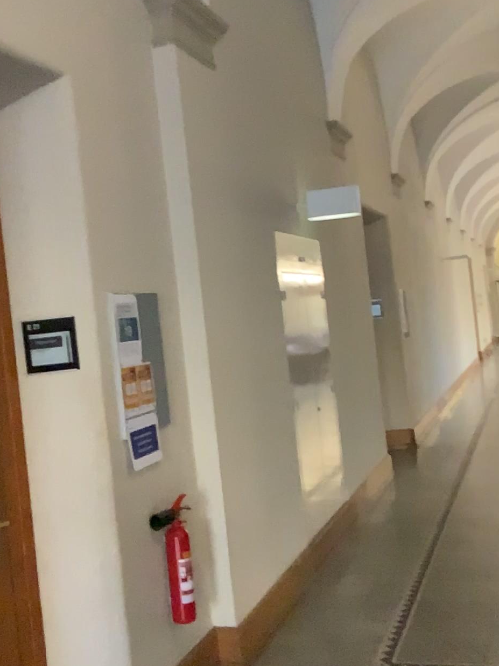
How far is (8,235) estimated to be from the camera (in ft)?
10.8

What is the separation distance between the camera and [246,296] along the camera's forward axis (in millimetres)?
4715

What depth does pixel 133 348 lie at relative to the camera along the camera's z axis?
11.6 feet

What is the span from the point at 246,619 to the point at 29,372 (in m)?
1.78

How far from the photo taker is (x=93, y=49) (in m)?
3.49

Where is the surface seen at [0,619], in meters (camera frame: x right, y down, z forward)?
(-0.90, 1.04, 3.08)

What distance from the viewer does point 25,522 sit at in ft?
10.8

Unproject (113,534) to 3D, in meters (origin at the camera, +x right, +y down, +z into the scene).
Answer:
(-0.53, 0.78, 3.31)

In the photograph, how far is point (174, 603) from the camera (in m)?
3.63

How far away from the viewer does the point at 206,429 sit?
4.15 m

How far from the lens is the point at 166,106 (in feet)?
13.2

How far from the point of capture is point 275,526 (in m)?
4.76

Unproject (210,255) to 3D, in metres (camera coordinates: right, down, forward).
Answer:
(-0.20, -0.39, 4.31)

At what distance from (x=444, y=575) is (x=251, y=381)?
1.66 metres
